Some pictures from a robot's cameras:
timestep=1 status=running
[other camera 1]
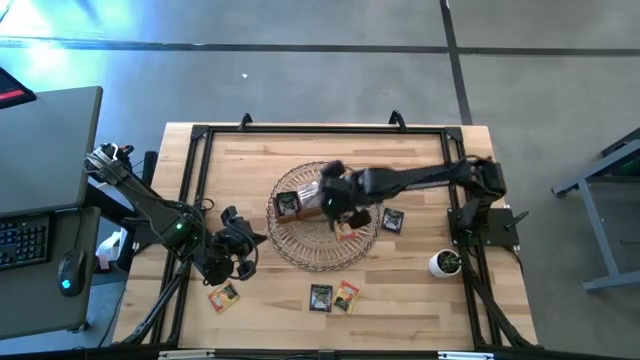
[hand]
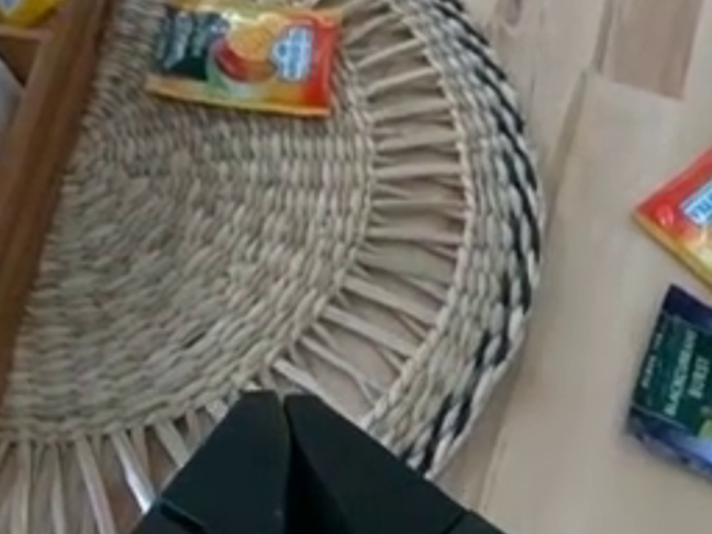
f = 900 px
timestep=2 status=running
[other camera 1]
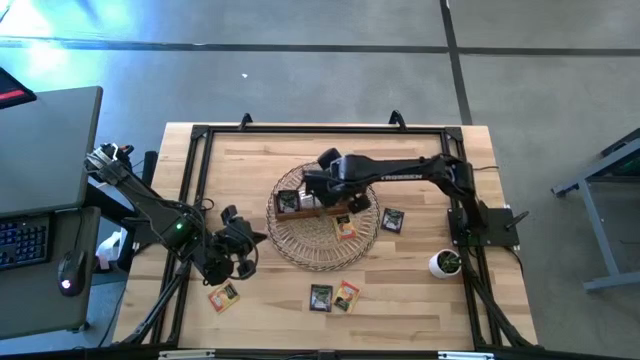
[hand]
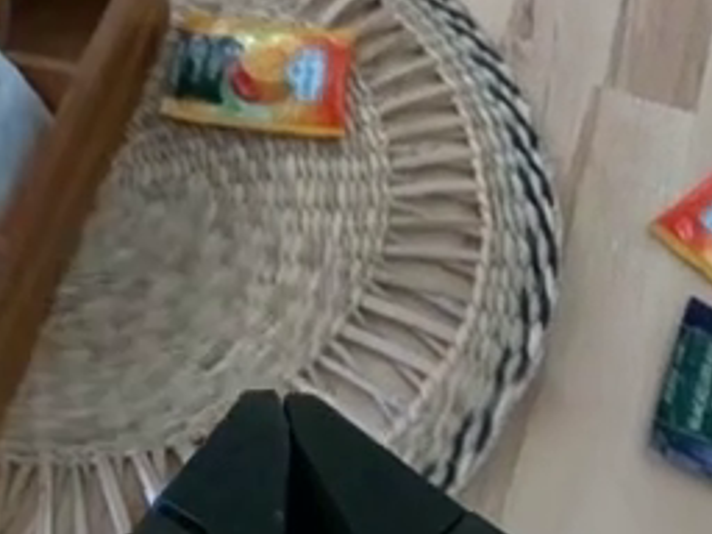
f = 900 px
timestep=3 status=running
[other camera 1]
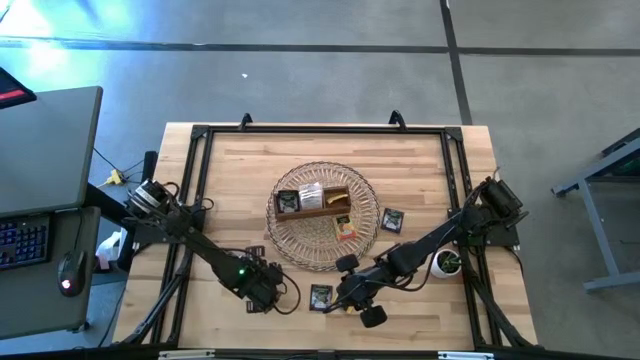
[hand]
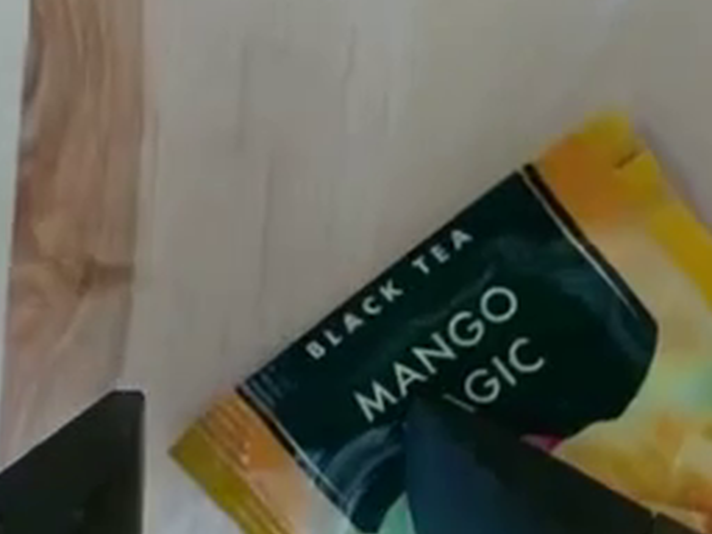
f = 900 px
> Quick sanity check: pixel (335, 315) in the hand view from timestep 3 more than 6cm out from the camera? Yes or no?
Yes
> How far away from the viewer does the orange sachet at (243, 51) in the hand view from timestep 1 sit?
About 38cm
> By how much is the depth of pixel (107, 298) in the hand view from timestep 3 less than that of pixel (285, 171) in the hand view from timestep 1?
26cm
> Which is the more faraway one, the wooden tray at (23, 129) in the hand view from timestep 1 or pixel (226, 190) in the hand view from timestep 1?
Pixel (226, 190) in the hand view from timestep 1
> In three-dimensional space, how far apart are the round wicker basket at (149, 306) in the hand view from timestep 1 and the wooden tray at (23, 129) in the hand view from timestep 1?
About 8cm
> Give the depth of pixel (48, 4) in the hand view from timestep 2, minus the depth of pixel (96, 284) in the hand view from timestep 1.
5cm
